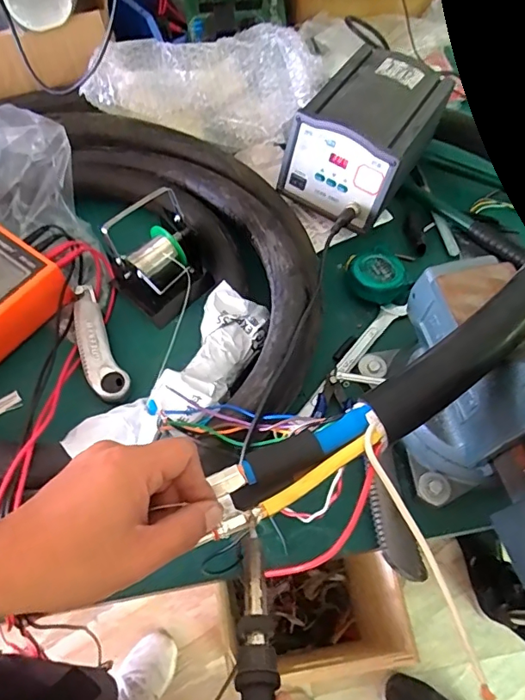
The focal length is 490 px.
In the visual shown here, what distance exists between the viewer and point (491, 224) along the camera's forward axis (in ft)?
2.060

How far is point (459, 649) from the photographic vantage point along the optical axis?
113.6 cm

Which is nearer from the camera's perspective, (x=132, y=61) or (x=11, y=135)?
(x=11, y=135)

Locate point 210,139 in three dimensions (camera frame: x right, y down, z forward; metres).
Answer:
(-0.072, -0.289, 0.674)

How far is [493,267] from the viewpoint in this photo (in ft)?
1.445

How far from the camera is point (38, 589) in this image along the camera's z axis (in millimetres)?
234

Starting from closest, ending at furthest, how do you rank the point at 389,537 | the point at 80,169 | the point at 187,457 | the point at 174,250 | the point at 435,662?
the point at 187,457
the point at 389,537
the point at 174,250
the point at 80,169
the point at 435,662

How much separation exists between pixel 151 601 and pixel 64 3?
120.5 cm

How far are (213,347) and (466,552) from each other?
3.387 ft

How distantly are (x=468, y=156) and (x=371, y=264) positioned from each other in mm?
254

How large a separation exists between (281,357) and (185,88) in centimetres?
44.4

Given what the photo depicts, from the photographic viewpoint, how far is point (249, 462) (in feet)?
1.067

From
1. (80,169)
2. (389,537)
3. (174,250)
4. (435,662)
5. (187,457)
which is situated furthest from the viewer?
(435,662)

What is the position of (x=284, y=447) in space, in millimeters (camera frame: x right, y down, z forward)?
(15, 66, 333)

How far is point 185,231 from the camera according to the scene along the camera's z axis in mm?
544

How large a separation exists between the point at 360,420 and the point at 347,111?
385 millimetres

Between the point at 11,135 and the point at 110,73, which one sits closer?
the point at 11,135

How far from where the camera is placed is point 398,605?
0.773 m

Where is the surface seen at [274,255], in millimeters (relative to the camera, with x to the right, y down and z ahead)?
(13, -100, 521)

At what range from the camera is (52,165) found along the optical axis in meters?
0.578

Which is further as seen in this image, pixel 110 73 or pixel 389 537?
pixel 110 73

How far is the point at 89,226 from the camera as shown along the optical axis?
2.018ft

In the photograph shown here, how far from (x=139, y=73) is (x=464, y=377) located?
59.5 centimetres
